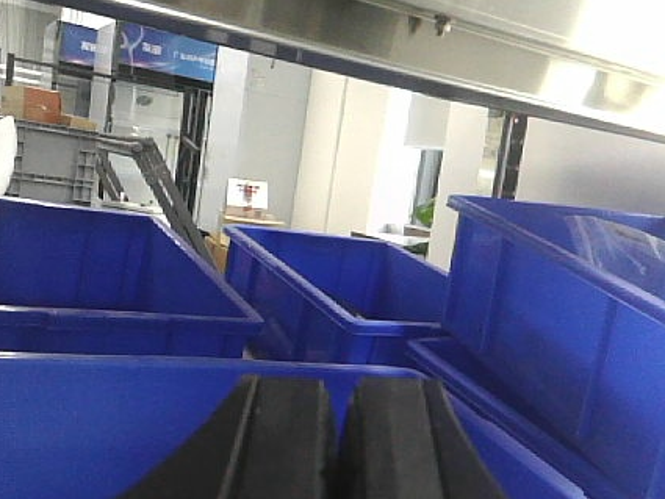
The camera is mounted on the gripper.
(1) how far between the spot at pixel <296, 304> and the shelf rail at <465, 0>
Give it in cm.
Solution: 69.0 cm.
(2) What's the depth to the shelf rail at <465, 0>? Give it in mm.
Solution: 409 mm.
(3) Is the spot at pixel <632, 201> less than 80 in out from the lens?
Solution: Yes.
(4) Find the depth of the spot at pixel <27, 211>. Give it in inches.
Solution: 42.5 in.
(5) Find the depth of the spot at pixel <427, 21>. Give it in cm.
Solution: 41.4 cm.
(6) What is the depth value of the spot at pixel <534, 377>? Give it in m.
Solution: 0.792 m.
